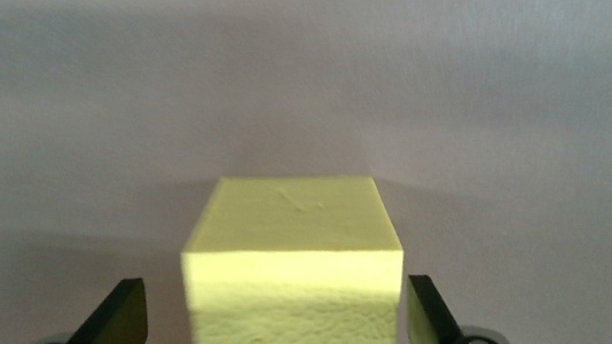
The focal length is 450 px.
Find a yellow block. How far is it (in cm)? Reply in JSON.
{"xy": [292, 262], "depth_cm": 12.1}
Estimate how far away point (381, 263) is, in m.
0.122
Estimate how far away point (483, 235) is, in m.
0.189
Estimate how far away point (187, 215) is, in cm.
18.7
